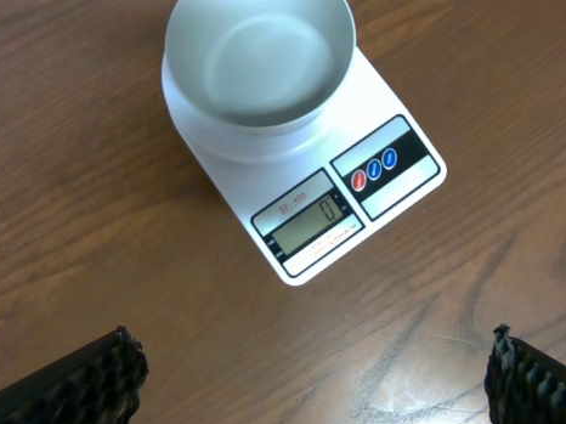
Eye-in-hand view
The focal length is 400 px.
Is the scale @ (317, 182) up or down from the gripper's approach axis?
You'd move down.
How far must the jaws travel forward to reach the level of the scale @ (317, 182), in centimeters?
Around 20.7 centimeters to go.
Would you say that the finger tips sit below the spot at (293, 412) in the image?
No.
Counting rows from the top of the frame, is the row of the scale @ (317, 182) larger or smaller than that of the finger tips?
The row number is smaller for the scale @ (317, 182).
